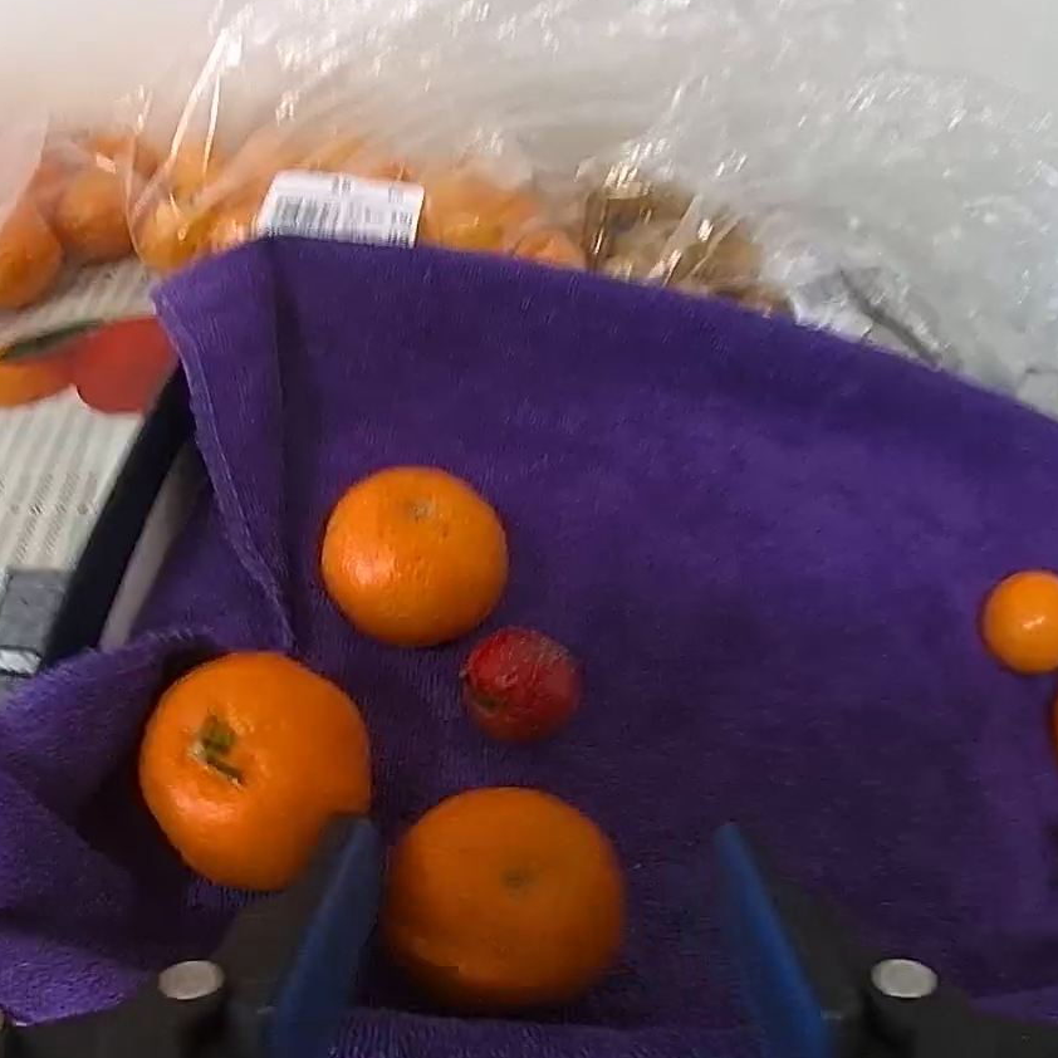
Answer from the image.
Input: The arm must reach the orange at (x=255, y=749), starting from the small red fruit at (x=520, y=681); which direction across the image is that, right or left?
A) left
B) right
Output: A)
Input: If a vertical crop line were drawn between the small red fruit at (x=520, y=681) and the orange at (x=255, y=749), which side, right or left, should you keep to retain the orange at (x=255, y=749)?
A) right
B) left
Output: B)
